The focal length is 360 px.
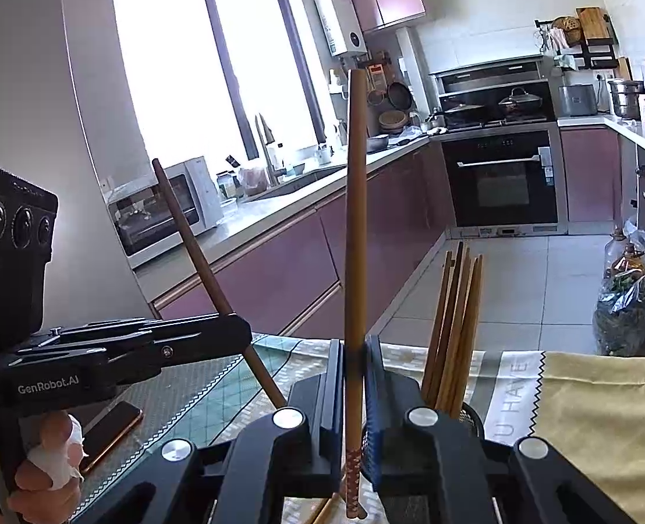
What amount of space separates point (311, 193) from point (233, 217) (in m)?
0.302

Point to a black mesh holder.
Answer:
(406, 511)

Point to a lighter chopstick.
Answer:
(355, 237)

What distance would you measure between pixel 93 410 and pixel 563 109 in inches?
106.37

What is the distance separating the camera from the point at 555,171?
189.5 centimetres

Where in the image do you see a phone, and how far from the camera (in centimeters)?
(112,427), 44.2 centimeters

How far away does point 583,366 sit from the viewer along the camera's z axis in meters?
0.302

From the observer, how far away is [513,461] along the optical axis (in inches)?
2.34

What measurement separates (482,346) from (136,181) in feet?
4.847

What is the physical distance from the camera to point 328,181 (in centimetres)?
146.6

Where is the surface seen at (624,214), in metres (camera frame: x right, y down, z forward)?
(1.674, -0.270, 1.451)

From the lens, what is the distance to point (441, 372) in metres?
0.237

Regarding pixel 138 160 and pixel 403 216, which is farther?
pixel 403 216

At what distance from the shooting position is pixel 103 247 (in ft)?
2.094

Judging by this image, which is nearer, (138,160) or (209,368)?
(209,368)

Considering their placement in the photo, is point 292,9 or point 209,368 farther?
point 292,9

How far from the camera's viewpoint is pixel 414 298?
1991mm

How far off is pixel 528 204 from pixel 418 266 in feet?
2.946

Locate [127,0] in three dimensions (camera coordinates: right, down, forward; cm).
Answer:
(-101.0, -129.4, 122.7)

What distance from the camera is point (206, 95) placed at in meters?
1.717
